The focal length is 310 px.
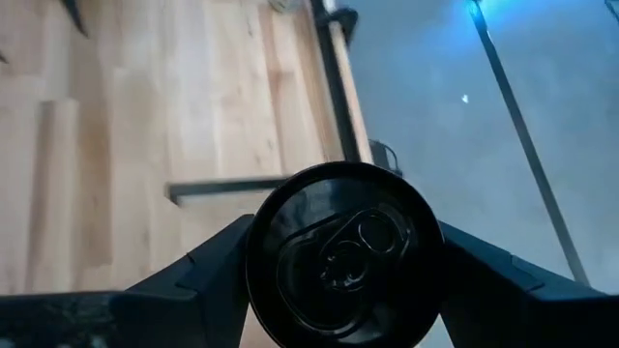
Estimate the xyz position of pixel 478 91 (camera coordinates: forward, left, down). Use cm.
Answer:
(170.3, -88.9, -45.6)

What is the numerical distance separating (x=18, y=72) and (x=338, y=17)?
1.549ft

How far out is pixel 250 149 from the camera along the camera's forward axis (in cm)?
45.4

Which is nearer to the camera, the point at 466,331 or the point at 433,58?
the point at 466,331

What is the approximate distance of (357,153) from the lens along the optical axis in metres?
0.470

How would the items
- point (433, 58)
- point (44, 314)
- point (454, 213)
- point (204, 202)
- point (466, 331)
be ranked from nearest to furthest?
1. point (44, 314)
2. point (466, 331)
3. point (204, 202)
4. point (454, 213)
5. point (433, 58)

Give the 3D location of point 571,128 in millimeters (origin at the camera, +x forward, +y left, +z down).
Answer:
(1743, -1437, -262)

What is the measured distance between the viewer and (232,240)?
0.275ft

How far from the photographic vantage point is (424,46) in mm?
1734

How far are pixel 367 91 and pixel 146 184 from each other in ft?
4.344

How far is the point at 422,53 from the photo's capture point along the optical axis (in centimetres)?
171.7

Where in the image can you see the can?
(343, 253)

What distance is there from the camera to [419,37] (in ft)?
5.737

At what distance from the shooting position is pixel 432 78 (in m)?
1.672

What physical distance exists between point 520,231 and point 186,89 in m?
1.594

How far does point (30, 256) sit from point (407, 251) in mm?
459

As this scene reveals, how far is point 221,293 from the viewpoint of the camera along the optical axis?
0.231 feet

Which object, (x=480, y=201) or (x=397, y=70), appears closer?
(x=480, y=201)
